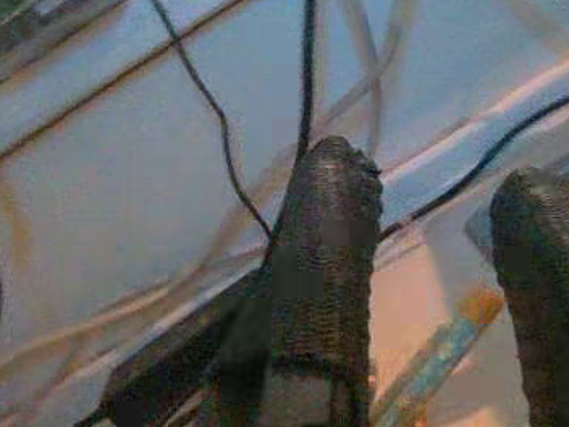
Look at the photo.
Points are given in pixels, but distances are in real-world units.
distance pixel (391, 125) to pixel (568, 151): 11.8 centimetres.
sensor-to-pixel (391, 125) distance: 44.2 centimetres.
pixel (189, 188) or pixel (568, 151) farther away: Pixel (189, 188).
